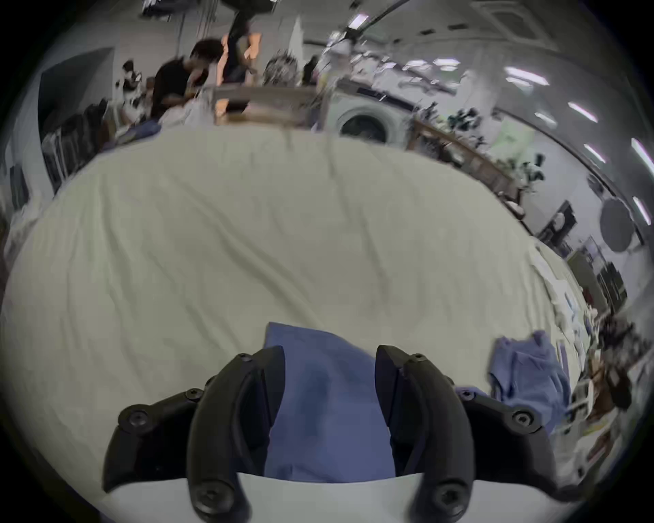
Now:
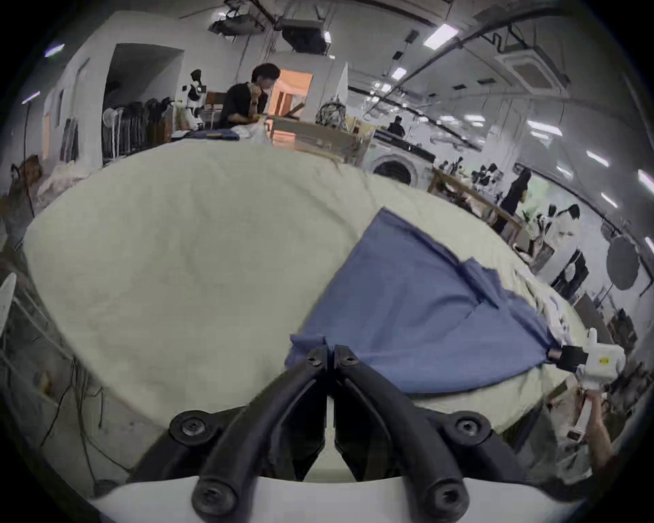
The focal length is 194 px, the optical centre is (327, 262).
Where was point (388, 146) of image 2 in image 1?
[355, 98]
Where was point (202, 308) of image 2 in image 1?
out of view
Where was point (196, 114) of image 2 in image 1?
[136, 105]
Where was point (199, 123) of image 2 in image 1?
[141, 113]
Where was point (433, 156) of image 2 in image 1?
[411, 106]
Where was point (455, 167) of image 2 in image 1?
[428, 112]
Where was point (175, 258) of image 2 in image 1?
out of view
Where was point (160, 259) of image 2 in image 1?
out of view
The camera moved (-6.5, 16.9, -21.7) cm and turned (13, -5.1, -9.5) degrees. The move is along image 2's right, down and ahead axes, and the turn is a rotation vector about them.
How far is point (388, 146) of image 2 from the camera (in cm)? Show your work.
In image 1: (355, 98)
Lens distortion: too large to triangulate
Depth by eye ≈ 134.6 cm
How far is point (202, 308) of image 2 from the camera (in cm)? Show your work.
In image 1: out of view, so can't triangulate
Depth by eye ≈ 18.6 cm
